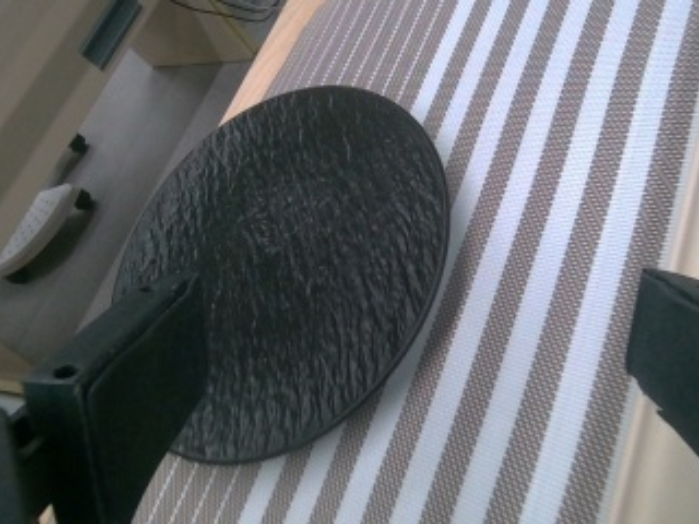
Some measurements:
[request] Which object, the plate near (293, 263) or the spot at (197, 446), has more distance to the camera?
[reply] plate near (293, 263)
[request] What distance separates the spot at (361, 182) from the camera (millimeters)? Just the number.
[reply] 247
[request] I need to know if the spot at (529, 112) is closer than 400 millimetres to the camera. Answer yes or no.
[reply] yes
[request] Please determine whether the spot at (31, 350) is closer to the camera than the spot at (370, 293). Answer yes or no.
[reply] no
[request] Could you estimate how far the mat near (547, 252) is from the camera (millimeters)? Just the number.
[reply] 197
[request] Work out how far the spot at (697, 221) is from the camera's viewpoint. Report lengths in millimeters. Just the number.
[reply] 171
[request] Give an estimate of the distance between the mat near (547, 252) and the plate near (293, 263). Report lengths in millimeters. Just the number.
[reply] 124
